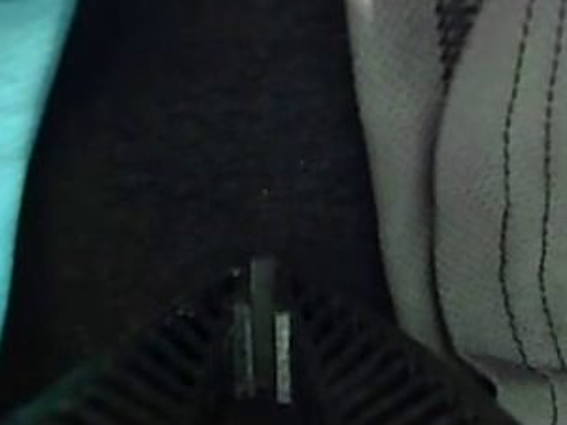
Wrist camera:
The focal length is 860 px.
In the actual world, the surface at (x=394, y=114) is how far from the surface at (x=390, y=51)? ~0.4 inches
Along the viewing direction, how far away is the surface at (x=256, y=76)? ~4.5 inches
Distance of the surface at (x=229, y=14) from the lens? ~4.3 inches
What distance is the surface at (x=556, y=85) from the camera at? ~4.5 inches
